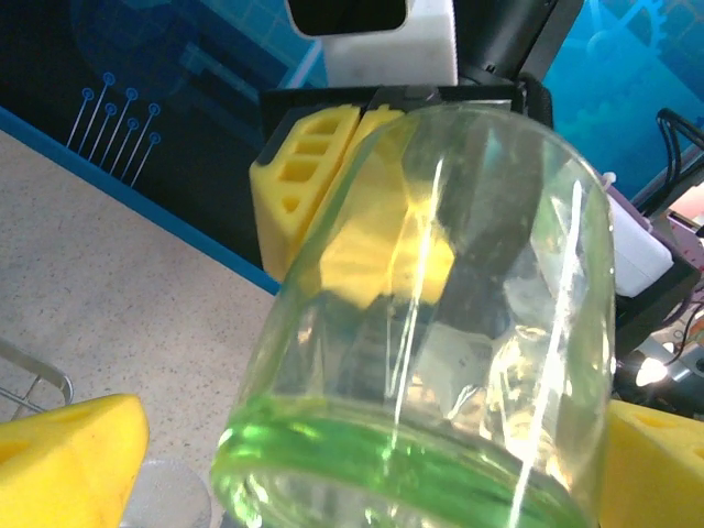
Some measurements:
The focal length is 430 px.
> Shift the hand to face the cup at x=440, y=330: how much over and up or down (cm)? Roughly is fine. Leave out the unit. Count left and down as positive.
[-1, -3]
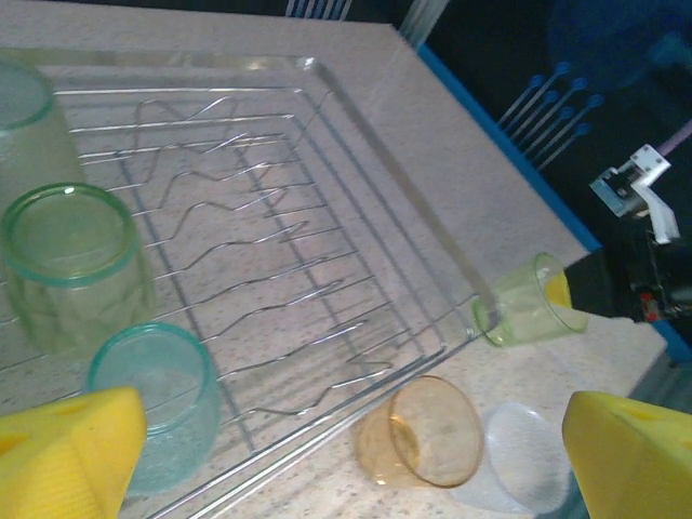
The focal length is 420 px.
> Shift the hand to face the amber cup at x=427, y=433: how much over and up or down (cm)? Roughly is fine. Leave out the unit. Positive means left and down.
[-6, 22]
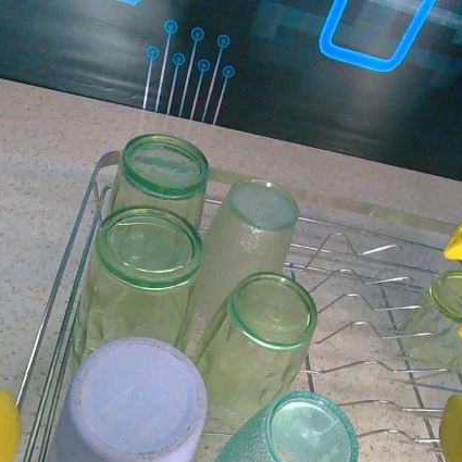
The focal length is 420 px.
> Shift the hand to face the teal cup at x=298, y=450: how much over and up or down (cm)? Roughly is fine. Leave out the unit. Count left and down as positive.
[-4, 11]
